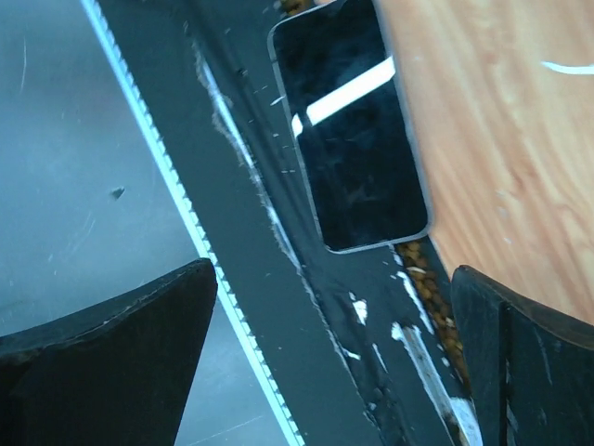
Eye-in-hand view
- Determine the axial distance between the fingertips and the phone at [333, 64].
- Close to 14.3 centimeters.
